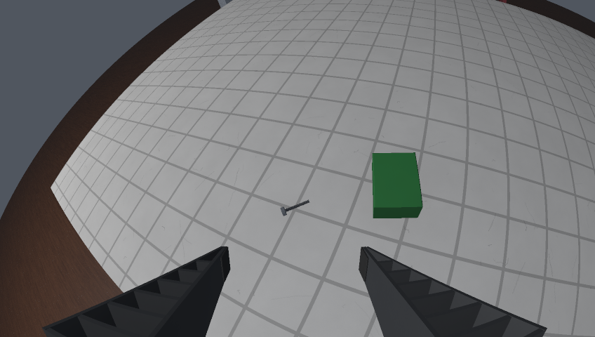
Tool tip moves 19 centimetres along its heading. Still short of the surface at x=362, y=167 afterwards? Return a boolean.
false
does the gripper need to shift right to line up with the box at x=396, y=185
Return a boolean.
true
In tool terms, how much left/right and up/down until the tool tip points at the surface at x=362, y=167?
right by 7.6 centimetres, up by 3.3 centimetres
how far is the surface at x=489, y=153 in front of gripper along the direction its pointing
about 11.7 centimetres
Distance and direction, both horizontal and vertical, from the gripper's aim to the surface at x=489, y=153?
right by 23.7 centimetres, up by 5.5 centimetres
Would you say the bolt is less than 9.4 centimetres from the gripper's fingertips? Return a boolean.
false
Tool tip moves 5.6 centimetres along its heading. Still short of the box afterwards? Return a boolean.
true
